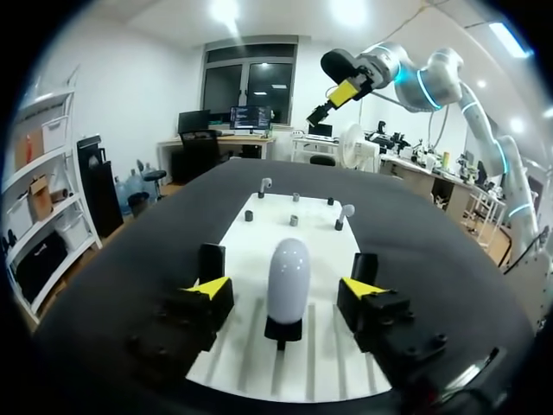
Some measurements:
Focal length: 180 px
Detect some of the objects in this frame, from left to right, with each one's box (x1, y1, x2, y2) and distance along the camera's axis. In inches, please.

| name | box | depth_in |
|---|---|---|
| computer monitor | [177, 110, 210, 134] | 87.1 |
| black office chair | [181, 130, 230, 182] | 66.5 |
| white board | [187, 194, 391, 403] | 3.2 |
| computer monitor | [230, 105, 271, 130] | 84.9 |
| white oval object | [267, 239, 310, 324] | 3.6 |
| computer monitor | [308, 124, 333, 137] | 86.3 |
| black office chair | [310, 156, 336, 167] | 75.0 |
| white fan | [338, 124, 380, 173] | 44.0 |

